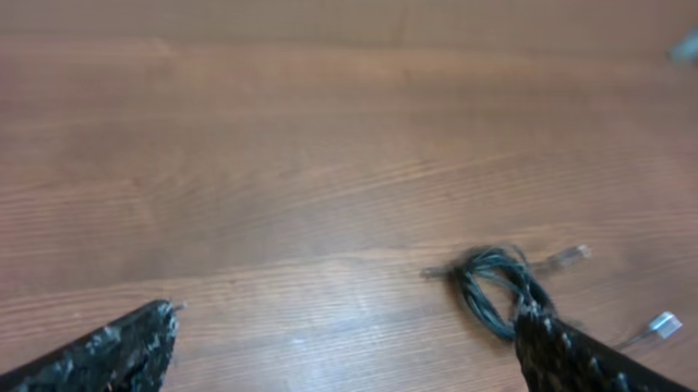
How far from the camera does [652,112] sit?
2.186 ft

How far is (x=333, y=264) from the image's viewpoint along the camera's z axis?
1.256 ft

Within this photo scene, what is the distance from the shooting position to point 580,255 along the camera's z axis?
0.453 m

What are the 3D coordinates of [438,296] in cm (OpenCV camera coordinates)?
(9.7, 10.9, 38.6)

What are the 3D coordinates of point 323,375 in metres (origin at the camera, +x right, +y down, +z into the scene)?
(-0.025, 0.164, 0.324)

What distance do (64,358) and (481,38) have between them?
73.4 centimetres

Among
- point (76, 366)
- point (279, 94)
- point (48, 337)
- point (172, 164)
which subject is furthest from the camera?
point (279, 94)

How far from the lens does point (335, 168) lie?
45.3cm

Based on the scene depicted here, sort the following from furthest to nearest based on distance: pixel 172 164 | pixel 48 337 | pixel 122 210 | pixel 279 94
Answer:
1. pixel 279 94
2. pixel 172 164
3. pixel 122 210
4. pixel 48 337

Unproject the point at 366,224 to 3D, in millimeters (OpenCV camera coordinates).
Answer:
(20, 33, 417)

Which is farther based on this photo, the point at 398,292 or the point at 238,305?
the point at 398,292

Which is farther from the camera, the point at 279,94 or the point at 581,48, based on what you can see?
the point at 581,48

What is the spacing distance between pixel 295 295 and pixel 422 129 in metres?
0.306

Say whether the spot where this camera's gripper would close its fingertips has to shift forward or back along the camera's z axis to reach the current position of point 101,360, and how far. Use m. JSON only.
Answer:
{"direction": "back", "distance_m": 0.027}

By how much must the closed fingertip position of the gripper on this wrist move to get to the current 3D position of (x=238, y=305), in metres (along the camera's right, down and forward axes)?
(-0.107, 0.072, 0.247)

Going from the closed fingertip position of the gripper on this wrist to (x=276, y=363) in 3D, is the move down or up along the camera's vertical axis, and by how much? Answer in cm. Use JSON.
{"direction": "down", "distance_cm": 11.8}

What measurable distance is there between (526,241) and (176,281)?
407 mm

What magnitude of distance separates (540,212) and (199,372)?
0.446m

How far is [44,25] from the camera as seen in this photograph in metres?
0.474

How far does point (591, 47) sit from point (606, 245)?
487mm

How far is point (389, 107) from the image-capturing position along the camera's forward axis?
53.4 centimetres

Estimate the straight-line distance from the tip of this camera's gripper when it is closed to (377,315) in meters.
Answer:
0.283

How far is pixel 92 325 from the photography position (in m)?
0.310

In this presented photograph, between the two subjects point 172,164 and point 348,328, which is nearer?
point 348,328

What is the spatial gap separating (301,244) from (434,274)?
6.01 inches

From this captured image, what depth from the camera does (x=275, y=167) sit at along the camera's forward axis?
1.432 ft

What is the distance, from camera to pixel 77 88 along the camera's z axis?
1.462 feet
